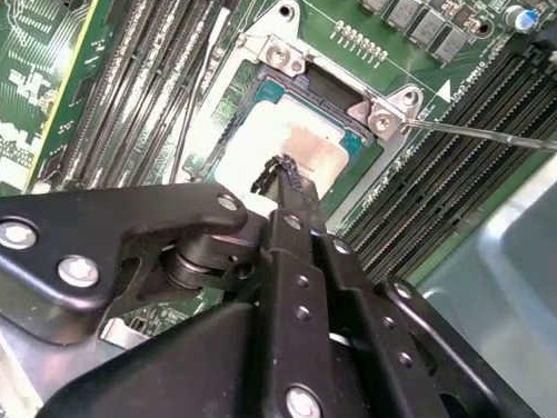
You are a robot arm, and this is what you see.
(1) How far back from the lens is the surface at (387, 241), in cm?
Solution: About 20.0 cm
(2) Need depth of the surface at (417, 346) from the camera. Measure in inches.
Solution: About 4.4 in
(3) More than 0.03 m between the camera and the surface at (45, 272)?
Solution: Yes
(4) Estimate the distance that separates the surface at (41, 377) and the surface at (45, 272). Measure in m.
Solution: About 0.016 m
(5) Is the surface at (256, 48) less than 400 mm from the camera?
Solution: Yes
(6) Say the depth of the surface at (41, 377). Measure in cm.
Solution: About 6.3 cm
